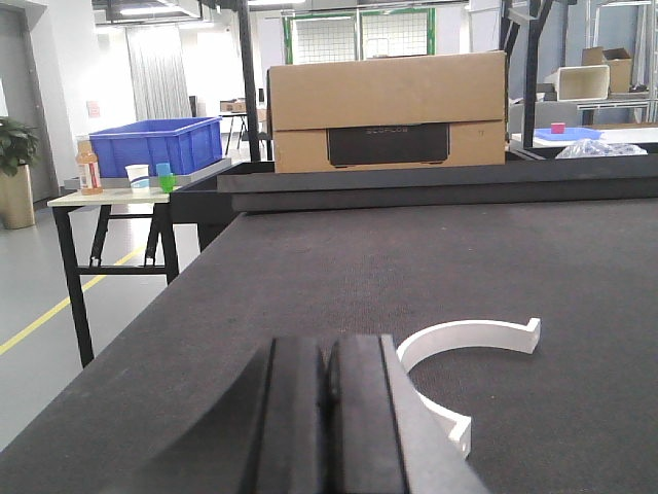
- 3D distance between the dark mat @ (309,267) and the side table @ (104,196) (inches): 41.0
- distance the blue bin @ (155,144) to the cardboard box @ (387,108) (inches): 34.9
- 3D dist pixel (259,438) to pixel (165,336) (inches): 19.7
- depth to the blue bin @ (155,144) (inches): 63.1
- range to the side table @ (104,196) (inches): 60.4
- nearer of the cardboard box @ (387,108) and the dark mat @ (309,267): dark mat
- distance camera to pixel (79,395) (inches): 17.6
